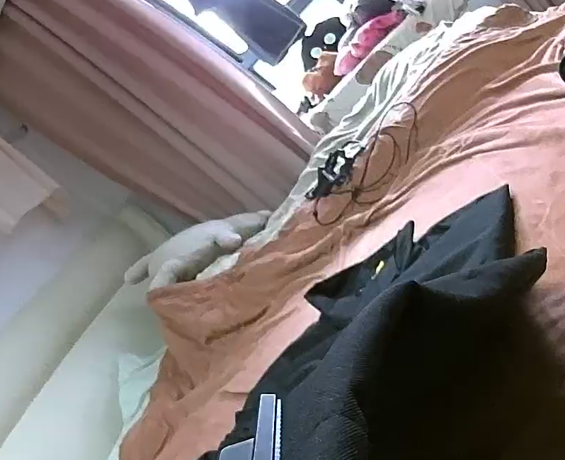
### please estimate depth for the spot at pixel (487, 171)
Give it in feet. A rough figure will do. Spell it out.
two feet

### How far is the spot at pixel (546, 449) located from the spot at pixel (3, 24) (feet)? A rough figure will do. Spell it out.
nine feet

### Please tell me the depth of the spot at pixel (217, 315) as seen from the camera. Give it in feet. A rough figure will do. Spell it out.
four feet

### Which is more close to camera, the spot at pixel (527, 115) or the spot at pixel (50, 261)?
the spot at pixel (527, 115)

